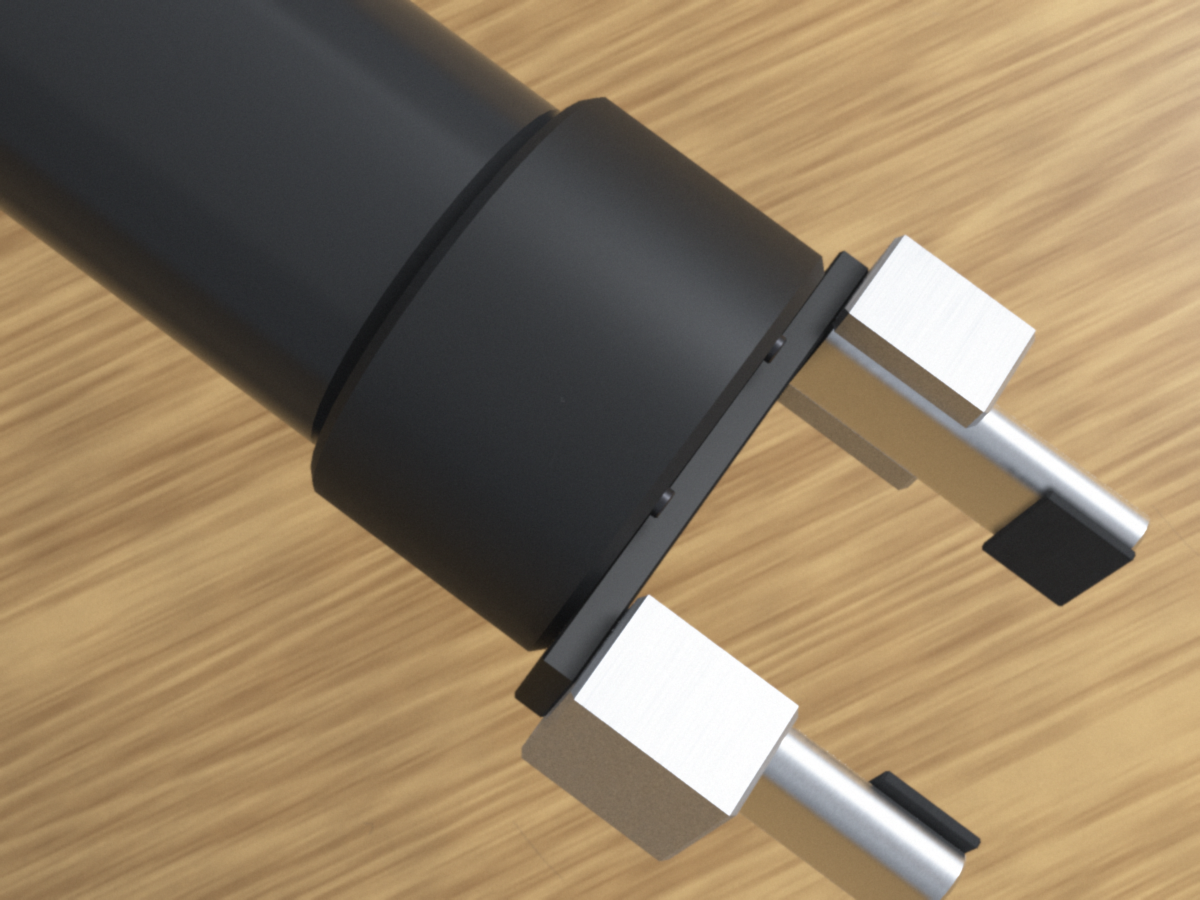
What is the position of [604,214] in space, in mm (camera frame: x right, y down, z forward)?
(1, -33, 249)

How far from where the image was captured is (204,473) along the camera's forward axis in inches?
19.99

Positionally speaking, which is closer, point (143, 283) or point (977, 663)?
point (143, 283)

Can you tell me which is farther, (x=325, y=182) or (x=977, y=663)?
(x=977, y=663)

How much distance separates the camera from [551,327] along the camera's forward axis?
0.243 m

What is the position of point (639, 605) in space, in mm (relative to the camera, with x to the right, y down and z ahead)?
(6, 22, 250)

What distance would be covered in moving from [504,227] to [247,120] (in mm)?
41

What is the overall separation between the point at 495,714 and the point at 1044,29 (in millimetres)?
262

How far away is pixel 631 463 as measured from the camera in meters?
0.242

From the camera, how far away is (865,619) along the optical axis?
0.500 m

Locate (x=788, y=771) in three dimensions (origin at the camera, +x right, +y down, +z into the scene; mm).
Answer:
(27, 46, 252)

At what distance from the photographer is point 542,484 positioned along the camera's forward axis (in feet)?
0.804

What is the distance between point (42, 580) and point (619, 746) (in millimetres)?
305

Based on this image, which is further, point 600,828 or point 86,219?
point 600,828

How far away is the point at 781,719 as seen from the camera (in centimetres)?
24.9

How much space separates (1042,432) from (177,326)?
0.308 metres

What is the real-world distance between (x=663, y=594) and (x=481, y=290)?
0.269m

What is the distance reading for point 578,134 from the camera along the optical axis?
25.5 cm

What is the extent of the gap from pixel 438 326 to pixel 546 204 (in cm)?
2.3

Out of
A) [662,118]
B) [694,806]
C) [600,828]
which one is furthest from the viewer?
[662,118]

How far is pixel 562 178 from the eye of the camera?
24.9 centimetres

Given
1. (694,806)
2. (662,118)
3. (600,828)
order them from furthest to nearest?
(662,118) → (600,828) → (694,806)

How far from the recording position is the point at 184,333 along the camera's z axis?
10.62 inches
